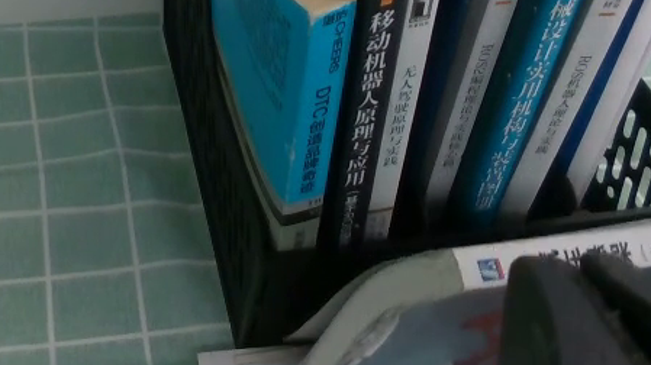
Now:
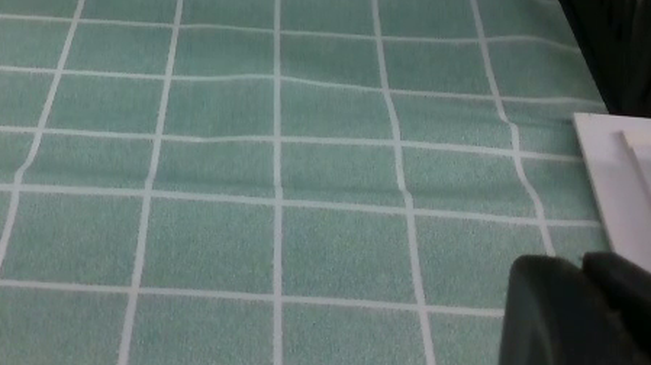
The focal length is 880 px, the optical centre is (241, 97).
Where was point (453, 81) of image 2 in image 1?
[109, 323]
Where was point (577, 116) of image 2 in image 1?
[201, 357]
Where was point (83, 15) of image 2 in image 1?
out of view
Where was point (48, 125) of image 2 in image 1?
out of view
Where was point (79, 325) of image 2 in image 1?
out of view
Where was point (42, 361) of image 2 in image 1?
out of view
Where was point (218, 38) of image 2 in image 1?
out of view
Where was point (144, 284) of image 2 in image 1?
out of view
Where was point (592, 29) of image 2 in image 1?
[221, 254]
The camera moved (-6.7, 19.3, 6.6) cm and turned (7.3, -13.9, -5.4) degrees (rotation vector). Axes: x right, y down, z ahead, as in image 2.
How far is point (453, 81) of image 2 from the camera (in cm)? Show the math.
Match in image 1: (109, 323)
Lens distortion: small
Without the rotation = (109, 323) rotated by (-7.3, 13.9, 5.4) degrees = (296, 441)
Parallax in y = 441 − 81 = 360 px
Pixels from centre = 441 − 97 = 344 px
Depth = (focal length × move down − pixels from centre × move ahead) / parallax = (880 × 19.3 − 344 × 6.6) / 360 = (16984 − 2270.4) / 360 = 14713.6 / 360 = 40.9 cm
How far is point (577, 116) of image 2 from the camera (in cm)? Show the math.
Match in image 1: (201, 357)
Lens distortion: small
Without the rotation = (201, 357) rotated by (-7.3, 13.9, 5.4) degrees = (388, 495)
Parallax in y = 495 − 116 = 379 px
Pixels from centre = 495 − 97 = 398 px
Depth = (focal length × move down − pixels from centre × move ahead) / parallax = (880 × 19.3 − 398 × 6.6) / 379 = (16984 − 2626.8) / 379 = 14357.2 / 379 = 37.9 cm
